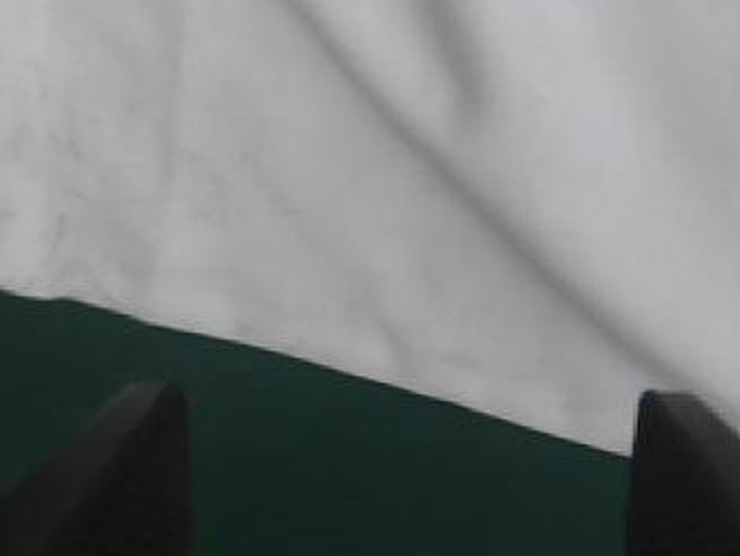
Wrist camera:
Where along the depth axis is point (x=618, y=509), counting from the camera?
roughly 22.7 cm
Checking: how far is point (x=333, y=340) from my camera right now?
roughly 23.7 cm
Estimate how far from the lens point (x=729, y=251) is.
roughly 20.1 cm
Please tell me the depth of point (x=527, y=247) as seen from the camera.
roughly 21.5 cm
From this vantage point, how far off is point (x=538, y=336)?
roughly 22.0 cm
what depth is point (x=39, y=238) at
roughly 26.0 cm
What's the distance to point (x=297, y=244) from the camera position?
roughly 23.4 cm
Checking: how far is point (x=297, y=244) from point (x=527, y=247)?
roughly 4.9 cm
